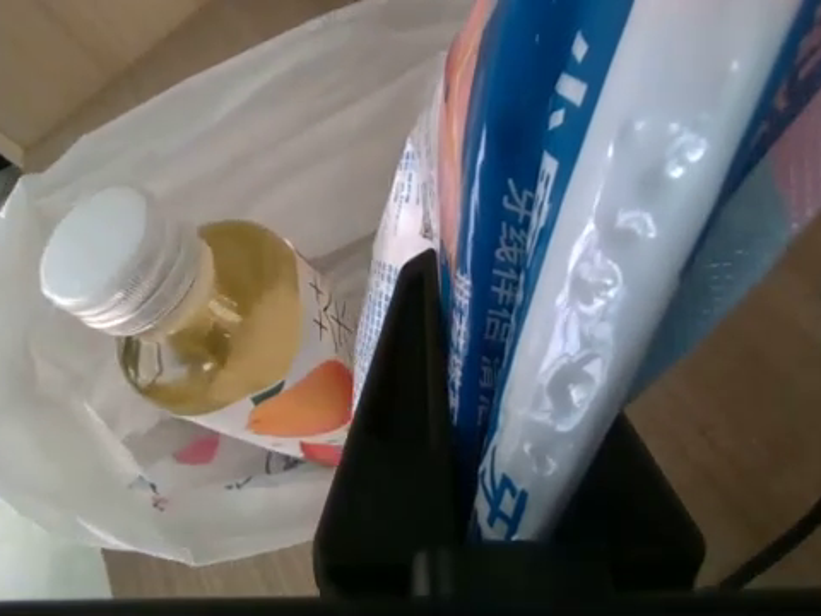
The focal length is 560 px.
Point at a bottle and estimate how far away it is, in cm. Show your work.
Location: (223, 315)
Edges: (171, 411), (236, 221)
Size in pixels = sqrt((236 - 171)^2 + (411 - 221)^2) = 201 px
Actual size: about 6.4 cm
Distance from the camera = focal length * actual size / size in pixels = 560 * 6.4 / 201 = 17.8 cm
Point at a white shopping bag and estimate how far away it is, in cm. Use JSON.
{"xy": [265, 144], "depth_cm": 26.9}
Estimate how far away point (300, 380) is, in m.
0.190
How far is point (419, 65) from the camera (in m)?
0.262
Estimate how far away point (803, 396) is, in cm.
22.2
